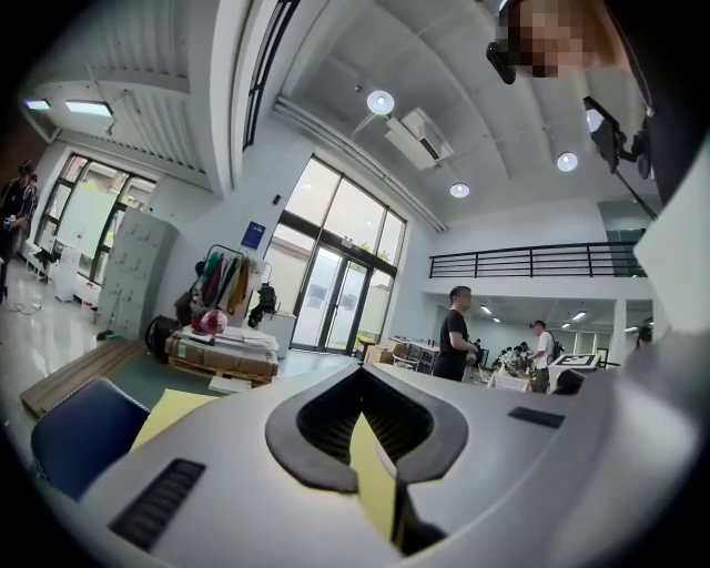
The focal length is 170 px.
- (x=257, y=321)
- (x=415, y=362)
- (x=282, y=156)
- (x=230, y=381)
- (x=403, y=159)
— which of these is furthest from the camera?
(x=403, y=159)

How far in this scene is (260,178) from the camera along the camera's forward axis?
8.690ft

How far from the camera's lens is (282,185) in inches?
114.96

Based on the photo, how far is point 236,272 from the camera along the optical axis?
213.4 cm

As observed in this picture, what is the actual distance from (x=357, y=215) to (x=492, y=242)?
392.0 cm

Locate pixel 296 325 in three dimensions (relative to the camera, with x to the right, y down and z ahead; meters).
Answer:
(-1.276, 0.910, 3.386)

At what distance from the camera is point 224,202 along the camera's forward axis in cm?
230.9

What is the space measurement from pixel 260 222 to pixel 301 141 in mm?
2237

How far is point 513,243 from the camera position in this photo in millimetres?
3531

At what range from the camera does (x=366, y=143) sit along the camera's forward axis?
12.497 feet

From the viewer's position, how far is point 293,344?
3.301 meters

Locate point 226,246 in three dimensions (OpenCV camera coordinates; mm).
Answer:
(-2169, -597, 2368)

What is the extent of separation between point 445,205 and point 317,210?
15.919 feet

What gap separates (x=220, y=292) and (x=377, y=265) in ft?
11.876

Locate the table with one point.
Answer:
(178, 407)

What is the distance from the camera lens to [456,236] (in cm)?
504.7

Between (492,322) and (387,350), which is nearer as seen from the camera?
(387,350)

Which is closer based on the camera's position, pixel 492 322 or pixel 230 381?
pixel 230 381
